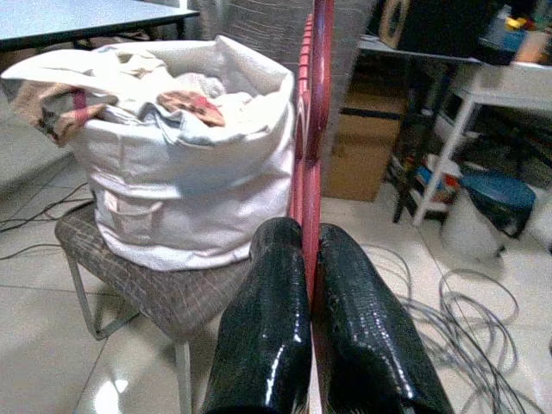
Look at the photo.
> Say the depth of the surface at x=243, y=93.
That's 60.4 cm.
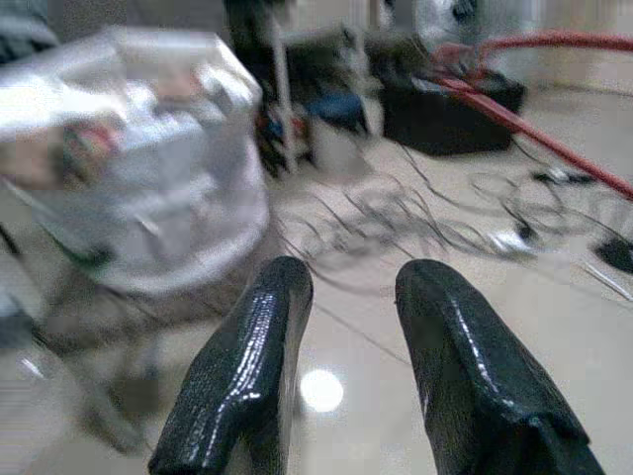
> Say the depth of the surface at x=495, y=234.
That's 131.2 cm.
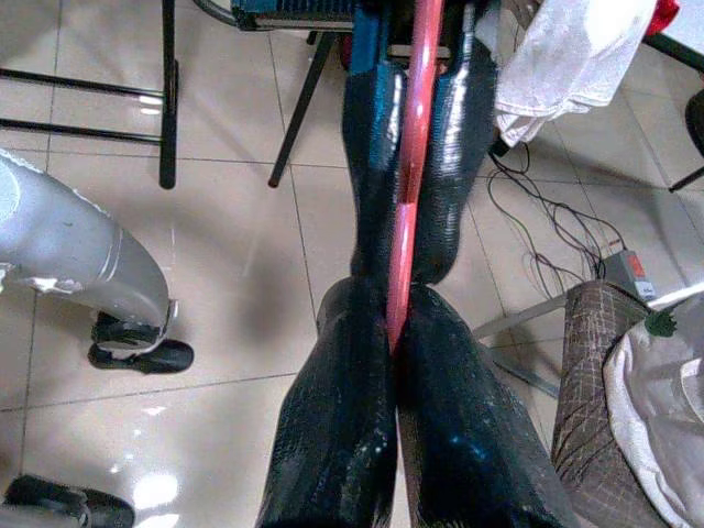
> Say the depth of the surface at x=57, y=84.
That's 105.5 cm.
